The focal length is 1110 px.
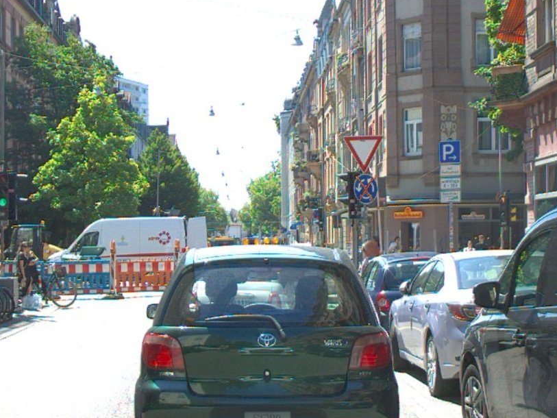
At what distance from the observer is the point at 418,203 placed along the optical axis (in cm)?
4681

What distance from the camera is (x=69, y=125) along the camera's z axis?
5274 centimetres

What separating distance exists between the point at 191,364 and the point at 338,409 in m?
0.91

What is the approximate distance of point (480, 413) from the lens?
28.5 ft

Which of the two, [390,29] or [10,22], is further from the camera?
[10,22]

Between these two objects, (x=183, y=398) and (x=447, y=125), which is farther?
(x=447, y=125)

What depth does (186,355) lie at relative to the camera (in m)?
6.59

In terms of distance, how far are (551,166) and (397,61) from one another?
24.8m

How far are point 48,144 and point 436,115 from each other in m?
24.0

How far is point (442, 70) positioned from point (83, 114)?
58.8ft

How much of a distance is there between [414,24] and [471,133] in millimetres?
5221

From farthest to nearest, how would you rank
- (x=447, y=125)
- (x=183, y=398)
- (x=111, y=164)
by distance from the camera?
(x=111, y=164) > (x=447, y=125) > (x=183, y=398)

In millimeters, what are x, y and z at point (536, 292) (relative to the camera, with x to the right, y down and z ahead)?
(1730, 533, 7415)

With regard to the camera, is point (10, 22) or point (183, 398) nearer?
point (183, 398)

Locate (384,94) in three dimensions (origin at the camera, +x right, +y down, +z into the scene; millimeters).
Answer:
(4715, -4893, 49715)

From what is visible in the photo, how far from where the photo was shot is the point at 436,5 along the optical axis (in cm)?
4818

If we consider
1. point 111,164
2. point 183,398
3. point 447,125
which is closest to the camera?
point 183,398

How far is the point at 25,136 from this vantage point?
2291 inches

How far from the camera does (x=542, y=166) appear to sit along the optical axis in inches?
952

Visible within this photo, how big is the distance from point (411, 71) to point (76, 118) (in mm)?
19757

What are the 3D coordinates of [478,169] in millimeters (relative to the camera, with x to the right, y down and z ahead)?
(8669, -1608, 48129)

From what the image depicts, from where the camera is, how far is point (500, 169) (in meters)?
48.1

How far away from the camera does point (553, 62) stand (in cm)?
2331
